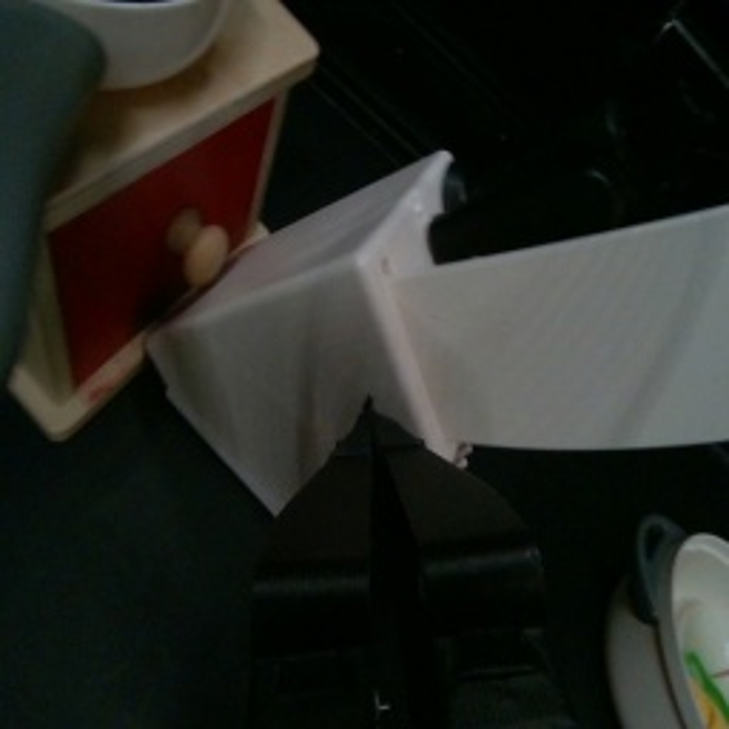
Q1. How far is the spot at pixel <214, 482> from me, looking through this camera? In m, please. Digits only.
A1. 0.221

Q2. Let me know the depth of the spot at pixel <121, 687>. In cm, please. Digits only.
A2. 17.7

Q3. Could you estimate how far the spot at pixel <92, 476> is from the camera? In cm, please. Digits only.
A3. 20.0

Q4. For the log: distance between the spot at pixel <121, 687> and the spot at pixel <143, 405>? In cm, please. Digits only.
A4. 9.4

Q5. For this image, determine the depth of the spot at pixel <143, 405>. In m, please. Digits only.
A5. 0.221

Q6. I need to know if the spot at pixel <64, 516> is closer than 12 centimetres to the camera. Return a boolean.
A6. False

